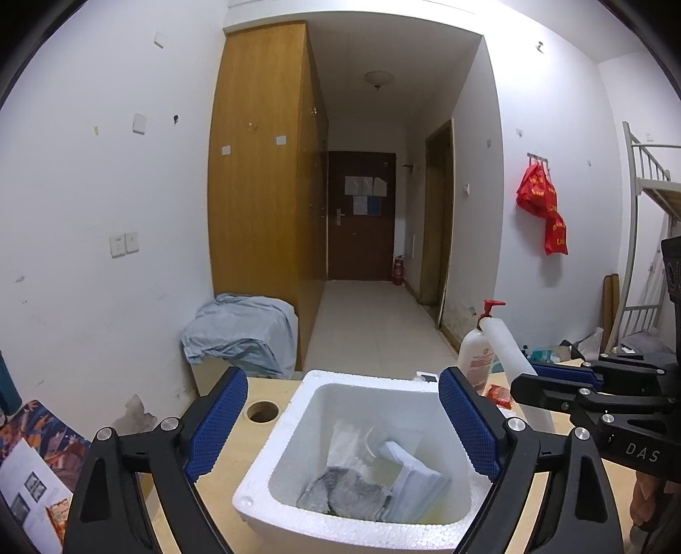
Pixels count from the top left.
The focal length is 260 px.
Operator: What's nearer the camera in this picture, point (x=375, y=102) or point (x=514, y=284)?
a: point (x=514, y=284) b: point (x=375, y=102)
Robot: a: point (x=514, y=284)
Operator: Along the viewing direction, how far away is point (x=229, y=419)?
a: 0.05 m b: 0.03 m c: 0.09 m
Robot: c: 0.09 m
Operator: Which is closer to the camera if you compare point (x=330, y=318) and point (x=306, y=369)?
a: point (x=330, y=318) b: point (x=306, y=369)
Robot: b: point (x=306, y=369)
Operator: Report the depth value at point (x=361, y=483).
a: 0.21 m b: 0.04 m c: 0.07 m d: 0.12 m
Robot: a: 0.21 m
Operator: How far off is point (x=137, y=400) from whoever took this picture?
a: 0.26 m b: 0.15 m c: 0.80 m d: 0.46 m
Robot: c: 0.80 m
Operator: What is the direct line distance between point (x=306, y=369) and point (x=514, y=284)?
a: 0.92 m b: 1.57 m
Robot: b: 1.57 m
